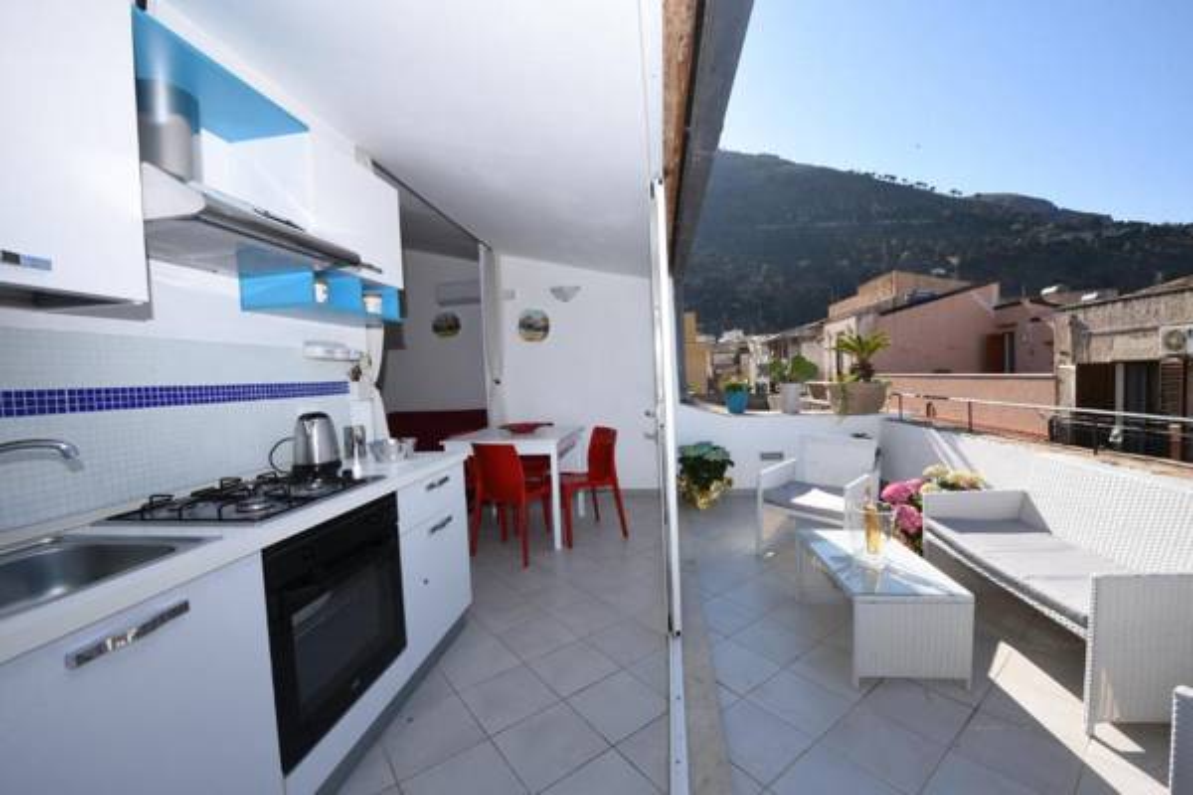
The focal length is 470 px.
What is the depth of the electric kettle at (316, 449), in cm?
181.4
